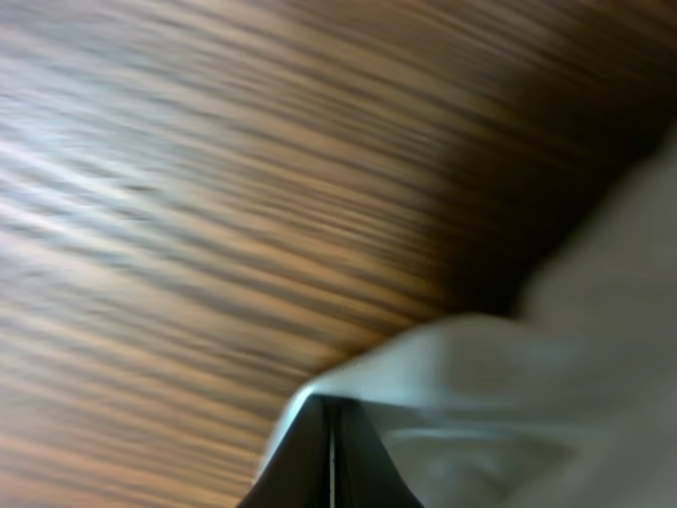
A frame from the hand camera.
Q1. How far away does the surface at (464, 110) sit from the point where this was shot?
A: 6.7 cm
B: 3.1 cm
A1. A

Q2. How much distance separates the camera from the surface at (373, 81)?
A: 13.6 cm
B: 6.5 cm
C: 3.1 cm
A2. B

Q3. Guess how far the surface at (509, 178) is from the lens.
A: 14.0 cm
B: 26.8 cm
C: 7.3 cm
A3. C

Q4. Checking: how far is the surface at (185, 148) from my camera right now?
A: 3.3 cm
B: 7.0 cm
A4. B

